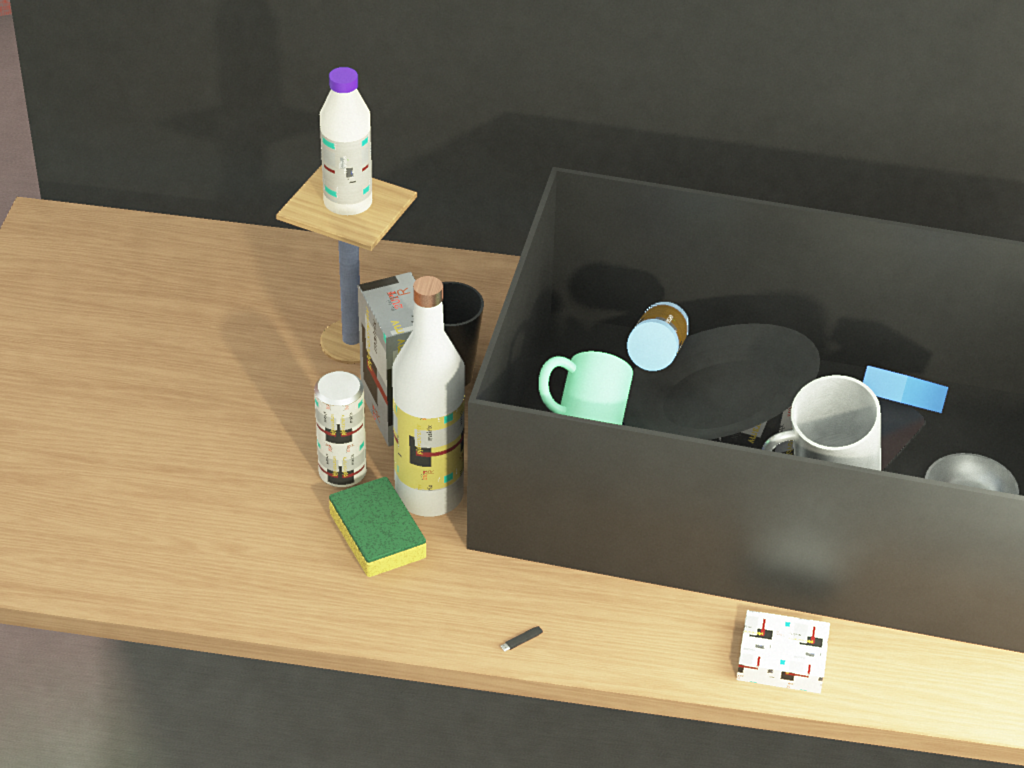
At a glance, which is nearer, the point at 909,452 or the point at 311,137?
the point at 909,452

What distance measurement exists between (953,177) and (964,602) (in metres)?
0.637

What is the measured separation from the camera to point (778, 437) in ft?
7.488

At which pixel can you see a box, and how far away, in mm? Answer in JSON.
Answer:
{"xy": [783, 651], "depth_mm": 2304}

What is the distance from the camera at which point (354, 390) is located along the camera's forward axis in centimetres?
241.7

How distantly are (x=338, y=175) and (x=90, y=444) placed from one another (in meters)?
0.417

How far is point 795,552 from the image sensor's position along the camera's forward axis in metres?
2.321

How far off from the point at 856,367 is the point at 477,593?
1.867 feet

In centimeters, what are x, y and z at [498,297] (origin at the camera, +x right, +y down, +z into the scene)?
(-1.6, -10.5, 273.6)

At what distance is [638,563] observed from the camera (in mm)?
2387

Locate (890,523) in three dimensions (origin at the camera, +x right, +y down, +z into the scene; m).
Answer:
(0.380, 0.140, 2.262)

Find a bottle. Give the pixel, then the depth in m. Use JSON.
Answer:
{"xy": [346, 146], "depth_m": 2.443}

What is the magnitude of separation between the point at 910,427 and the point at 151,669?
1413 mm

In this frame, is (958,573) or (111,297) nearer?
(958,573)

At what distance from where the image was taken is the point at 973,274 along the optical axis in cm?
252.6

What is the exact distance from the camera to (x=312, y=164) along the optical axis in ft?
9.438

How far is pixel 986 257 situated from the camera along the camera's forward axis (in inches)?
98.65

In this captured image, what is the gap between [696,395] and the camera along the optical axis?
2451mm

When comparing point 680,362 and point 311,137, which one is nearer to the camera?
point 680,362
